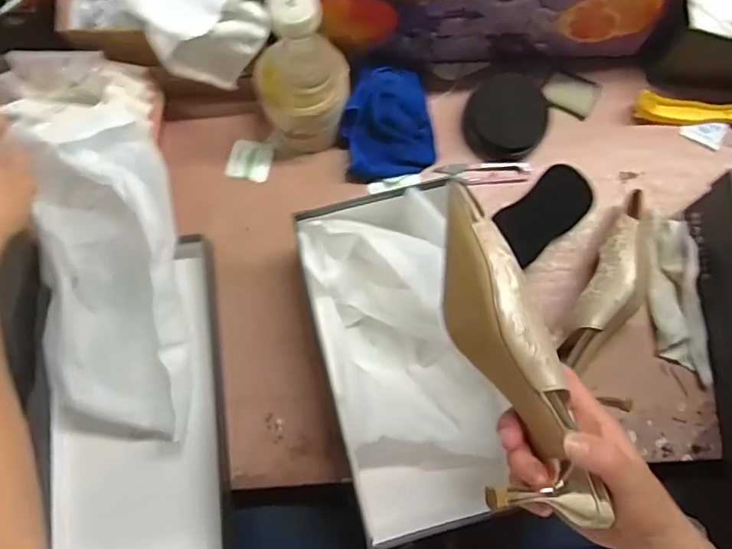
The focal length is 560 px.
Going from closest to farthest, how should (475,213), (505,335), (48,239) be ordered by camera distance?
1. (505,335)
2. (475,213)
3. (48,239)

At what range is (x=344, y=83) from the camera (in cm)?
57.1

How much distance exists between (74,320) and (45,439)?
119 millimetres

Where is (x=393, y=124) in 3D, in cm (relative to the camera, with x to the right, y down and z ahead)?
(3.1, -15.5, 57.9)

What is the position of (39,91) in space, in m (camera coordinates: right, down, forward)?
(-0.315, -0.178, 0.567)

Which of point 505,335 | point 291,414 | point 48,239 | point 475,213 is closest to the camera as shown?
point 505,335

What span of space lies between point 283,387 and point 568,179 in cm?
36.3

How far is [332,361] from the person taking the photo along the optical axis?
505 mm

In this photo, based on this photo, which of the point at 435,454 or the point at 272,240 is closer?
the point at 435,454

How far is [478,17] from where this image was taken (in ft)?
1.782

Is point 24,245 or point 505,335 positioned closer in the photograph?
point 505,335

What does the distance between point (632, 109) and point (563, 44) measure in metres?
0.108

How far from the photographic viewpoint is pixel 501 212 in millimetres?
595

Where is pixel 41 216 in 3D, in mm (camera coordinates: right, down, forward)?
(-276, -50, 498)

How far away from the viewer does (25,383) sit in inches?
20.99

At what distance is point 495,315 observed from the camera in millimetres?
349

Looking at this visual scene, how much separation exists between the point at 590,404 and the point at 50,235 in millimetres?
462

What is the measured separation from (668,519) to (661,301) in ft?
0.860

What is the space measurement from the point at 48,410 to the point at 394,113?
0.442 metres

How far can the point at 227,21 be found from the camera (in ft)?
1.729

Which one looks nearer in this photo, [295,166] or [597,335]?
[597,335]

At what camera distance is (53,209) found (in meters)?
0.497

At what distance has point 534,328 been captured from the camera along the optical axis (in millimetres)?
348
